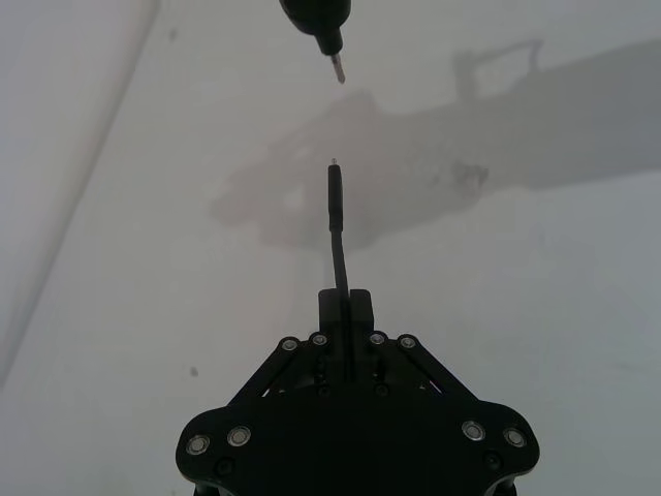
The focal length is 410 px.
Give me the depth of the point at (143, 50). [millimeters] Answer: ~360 millimeters.
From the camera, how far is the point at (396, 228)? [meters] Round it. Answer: ~0.21 meters.
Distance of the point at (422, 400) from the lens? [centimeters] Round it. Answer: ~11 centimeters.
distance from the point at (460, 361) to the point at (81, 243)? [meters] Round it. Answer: ~0.28 meters.
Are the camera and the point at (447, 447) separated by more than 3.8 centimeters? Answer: Yes.
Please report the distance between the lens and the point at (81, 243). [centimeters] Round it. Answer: ~30 centimeters.
